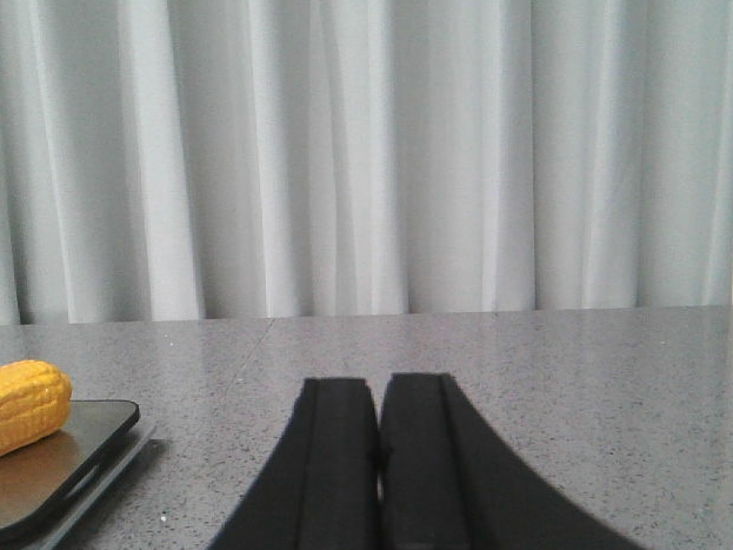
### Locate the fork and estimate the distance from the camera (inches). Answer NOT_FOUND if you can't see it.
NOT_FOUND

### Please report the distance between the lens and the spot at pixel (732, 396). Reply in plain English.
That's 18.3 in.

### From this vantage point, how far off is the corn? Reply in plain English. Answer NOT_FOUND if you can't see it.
Looks like 13.1 in.

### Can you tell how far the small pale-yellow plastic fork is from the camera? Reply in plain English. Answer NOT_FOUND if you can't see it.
NOT_FOUND

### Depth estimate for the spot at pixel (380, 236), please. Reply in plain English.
Maybe 28.3 in.

